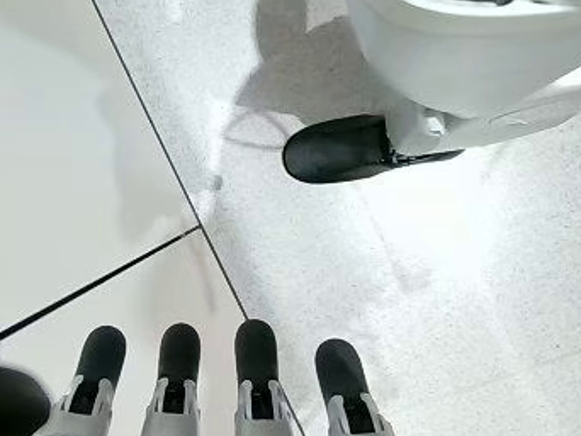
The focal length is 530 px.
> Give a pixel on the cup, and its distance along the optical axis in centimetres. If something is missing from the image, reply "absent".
absent
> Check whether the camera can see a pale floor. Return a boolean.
true
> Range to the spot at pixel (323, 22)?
58.5cm
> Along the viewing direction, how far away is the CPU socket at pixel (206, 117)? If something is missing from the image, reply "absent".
absent
